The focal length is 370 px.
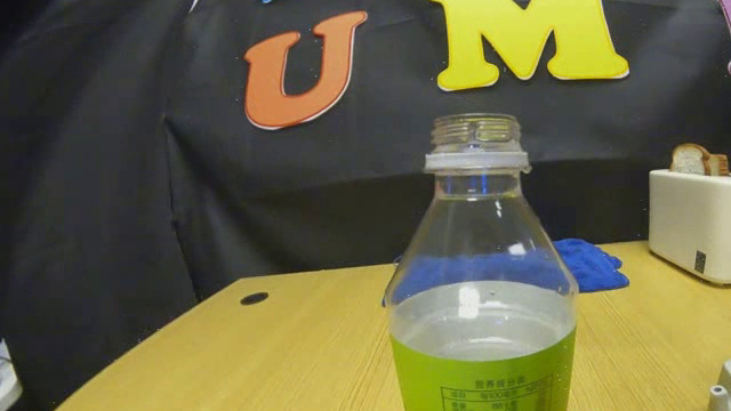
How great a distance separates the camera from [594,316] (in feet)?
0.94

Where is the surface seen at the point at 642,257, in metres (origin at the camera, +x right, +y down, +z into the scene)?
(0.403, 0.073, 0.414)

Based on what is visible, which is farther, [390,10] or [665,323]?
[390,10]

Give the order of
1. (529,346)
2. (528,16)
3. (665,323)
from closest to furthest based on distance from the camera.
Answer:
(529,346), (665,323), (528,16)

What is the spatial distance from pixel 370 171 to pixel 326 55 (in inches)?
11.24

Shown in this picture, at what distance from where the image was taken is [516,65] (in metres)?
0.51

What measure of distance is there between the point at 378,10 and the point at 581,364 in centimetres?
70.3

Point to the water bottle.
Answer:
(482,339)

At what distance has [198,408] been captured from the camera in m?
0.26

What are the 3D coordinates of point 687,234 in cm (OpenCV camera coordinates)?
(39.3, 2.1, 31.9)

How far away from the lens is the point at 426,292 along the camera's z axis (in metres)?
0.09

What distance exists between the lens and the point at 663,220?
381 millimetres

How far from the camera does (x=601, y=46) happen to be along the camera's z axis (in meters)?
0.45

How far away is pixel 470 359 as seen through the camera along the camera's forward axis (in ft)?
0.26

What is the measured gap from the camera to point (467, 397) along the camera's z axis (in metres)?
0.08

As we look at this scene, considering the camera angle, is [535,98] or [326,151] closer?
[535,98]

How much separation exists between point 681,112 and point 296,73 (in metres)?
0.69

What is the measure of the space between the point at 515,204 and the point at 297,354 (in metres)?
0.32
